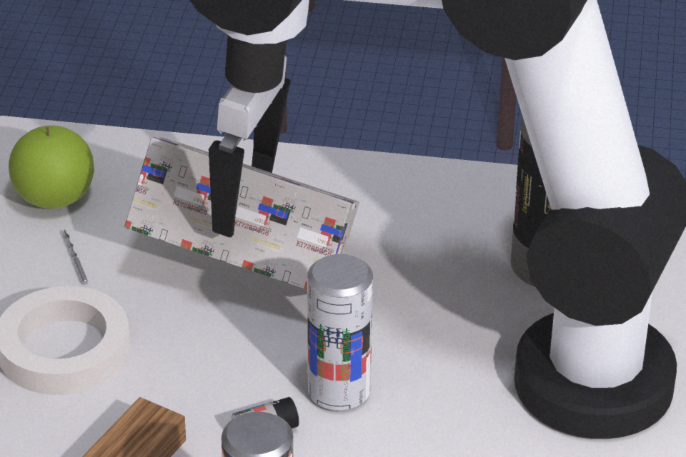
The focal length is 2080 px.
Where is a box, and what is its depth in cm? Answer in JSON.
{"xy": [264, 217], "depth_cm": 180.3}
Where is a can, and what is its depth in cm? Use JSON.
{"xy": [339, 331], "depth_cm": 168.1}
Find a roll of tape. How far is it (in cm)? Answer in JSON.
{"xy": [68, 369], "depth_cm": 174.5}
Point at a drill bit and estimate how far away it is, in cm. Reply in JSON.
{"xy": [76, 259], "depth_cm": 188.6}
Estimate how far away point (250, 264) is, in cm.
180.7
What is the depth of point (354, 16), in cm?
376.4
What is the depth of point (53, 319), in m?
1.825
